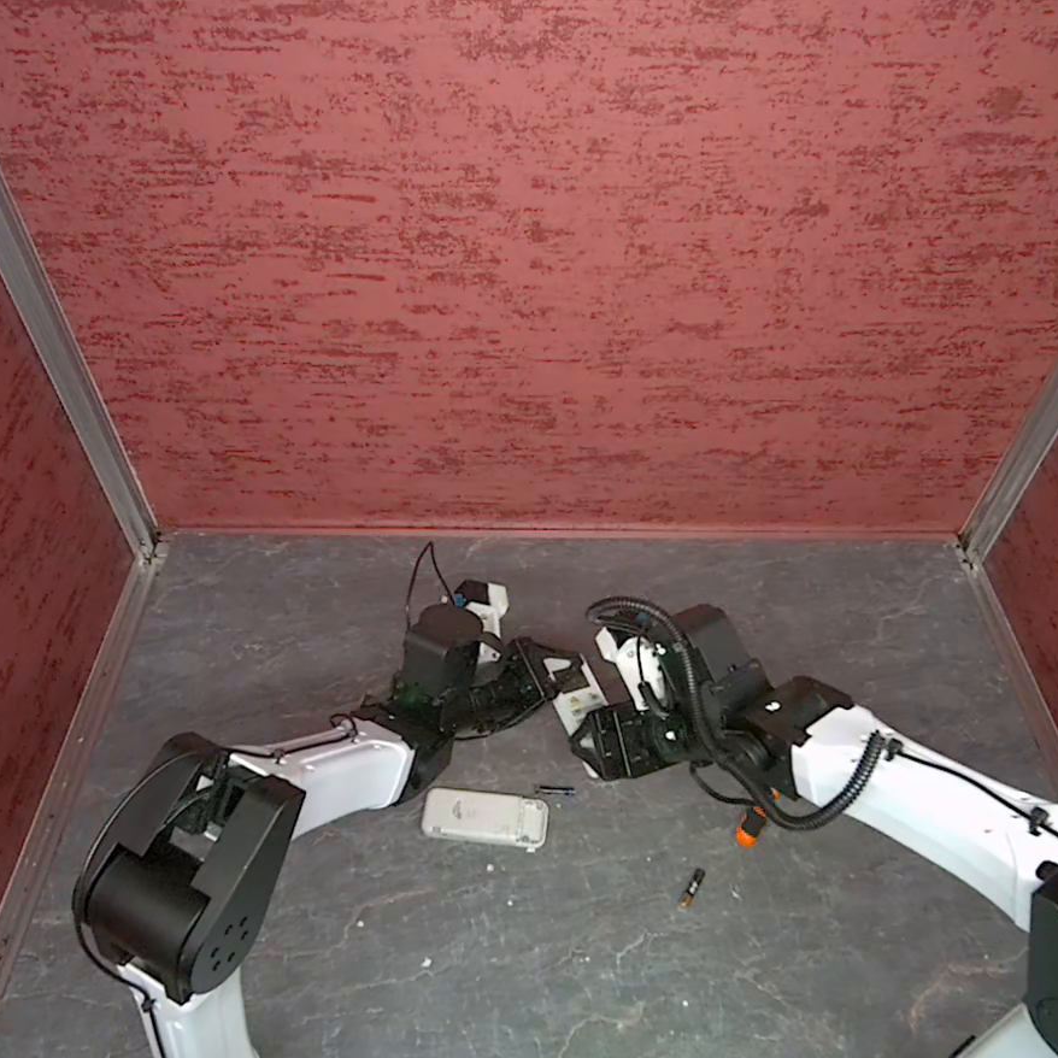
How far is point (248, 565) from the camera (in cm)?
120.6
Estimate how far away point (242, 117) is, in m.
0.844
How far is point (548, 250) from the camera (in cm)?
93.9
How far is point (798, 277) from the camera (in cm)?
96.7
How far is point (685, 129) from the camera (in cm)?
84.7
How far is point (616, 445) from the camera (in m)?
1.148
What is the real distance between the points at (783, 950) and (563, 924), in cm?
22.2
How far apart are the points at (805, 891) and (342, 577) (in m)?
0.700
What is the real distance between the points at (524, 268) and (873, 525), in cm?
65.9
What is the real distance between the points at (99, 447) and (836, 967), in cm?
106.5
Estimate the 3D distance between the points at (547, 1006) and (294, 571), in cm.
65.9
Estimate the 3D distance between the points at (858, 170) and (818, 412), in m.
0.300
